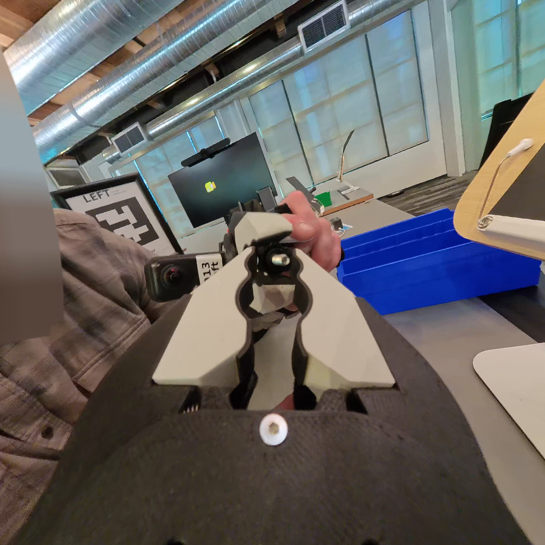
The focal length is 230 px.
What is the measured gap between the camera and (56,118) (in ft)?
10.46

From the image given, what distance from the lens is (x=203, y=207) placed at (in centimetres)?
405.5

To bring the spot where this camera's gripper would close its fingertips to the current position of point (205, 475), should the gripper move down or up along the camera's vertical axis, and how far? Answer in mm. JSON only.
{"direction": "down", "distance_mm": 53}

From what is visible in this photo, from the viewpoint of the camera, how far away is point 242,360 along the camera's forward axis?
71 mm

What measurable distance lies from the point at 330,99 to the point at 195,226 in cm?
355.8

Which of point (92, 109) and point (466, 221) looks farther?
point (92, 109)

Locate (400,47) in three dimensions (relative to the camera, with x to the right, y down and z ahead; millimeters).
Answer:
(2210, -3891, 3960)

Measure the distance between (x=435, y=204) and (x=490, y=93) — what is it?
2.49 m

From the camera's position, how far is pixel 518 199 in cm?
19.7

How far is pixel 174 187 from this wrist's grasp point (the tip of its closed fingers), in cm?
445.5

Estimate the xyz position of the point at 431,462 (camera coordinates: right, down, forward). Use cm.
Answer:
(3.1, 3.8, 4.5)

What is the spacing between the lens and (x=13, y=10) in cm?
226.3

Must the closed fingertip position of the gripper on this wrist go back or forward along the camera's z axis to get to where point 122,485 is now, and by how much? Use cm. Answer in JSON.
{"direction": "back", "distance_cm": 11.1}

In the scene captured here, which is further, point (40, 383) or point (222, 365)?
point (40, 383)

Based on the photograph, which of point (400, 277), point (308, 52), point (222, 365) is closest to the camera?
point (222, 365)

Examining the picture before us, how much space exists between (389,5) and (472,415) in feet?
17.06

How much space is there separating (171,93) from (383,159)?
427.0 cm

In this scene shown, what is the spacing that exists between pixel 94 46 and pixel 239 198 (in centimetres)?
224.6

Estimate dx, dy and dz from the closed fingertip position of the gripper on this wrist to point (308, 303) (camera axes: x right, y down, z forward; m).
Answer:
(0.014, 0.027, -0.059)

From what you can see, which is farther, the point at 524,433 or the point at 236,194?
the point at 236,194

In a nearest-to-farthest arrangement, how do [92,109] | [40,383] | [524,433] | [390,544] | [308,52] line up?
[390,544] → [524,433] → [40,383] → [92,109] → [308,52]

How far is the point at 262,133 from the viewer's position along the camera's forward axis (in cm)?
481.3

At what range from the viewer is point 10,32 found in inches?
92.93

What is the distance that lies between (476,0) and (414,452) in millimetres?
6137

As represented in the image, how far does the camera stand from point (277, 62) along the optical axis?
12.125ft

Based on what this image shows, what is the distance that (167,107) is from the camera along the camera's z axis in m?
4.44

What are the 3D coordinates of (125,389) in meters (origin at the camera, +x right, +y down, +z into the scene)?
(-0.039, 0.031, 0.061)
